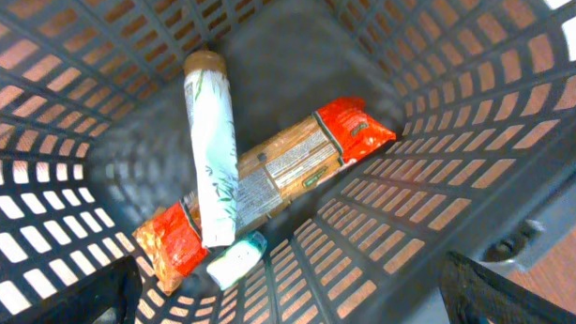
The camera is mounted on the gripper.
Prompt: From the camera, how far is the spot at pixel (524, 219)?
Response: Roughly 13.2 centimetres

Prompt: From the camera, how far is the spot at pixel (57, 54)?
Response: Roughly 22.6 centimetres

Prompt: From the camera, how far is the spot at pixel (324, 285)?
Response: Roughly 20.8 centimetres

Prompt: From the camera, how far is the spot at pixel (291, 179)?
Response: Roughly 33.4 centimetres

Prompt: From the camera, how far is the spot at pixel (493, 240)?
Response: Roughly 13.5 centimetres

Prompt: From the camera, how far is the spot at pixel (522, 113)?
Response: Roughly 20.4 centimetres

